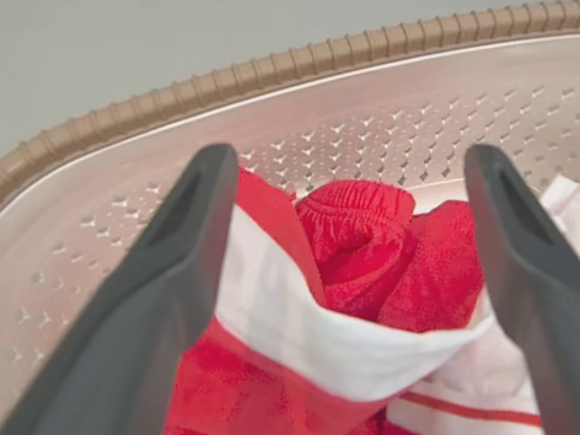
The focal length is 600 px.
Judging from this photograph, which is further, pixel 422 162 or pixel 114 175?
pixel 422 162

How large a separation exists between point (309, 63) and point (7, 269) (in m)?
0.116

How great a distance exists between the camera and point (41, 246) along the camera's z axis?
0.214 metres

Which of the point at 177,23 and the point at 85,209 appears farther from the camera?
the point at 177,23

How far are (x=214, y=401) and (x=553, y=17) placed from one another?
0.547ft

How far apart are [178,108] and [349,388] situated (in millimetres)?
99

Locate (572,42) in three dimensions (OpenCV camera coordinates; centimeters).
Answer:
(10.0, -6.2, 19.6)

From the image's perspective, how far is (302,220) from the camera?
0.219m

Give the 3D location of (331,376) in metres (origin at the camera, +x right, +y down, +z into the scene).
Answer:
(0.012, 0.045, 0.180)

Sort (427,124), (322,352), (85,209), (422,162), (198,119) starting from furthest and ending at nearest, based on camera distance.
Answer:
(422,162) > (427,124) > (85,209) > (198,119) > (322,352)

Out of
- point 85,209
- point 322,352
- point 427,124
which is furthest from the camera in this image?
point 427,124

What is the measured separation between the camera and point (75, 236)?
0.225 metres

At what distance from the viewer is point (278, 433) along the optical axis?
0.646ft

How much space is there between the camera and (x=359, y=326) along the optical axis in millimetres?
169

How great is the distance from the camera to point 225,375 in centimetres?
19.9

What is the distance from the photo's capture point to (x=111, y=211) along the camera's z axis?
22.6 centimetres

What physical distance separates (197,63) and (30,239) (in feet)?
0.594

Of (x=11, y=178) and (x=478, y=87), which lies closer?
(x=11, y=178)

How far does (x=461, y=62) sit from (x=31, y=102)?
260mm

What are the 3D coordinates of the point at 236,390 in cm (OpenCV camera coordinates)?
(-1.5, 5.2, 19.8)

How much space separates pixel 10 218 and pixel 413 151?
0.501 ft

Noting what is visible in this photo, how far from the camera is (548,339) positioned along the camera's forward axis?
0.069 m

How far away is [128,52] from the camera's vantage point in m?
0.361
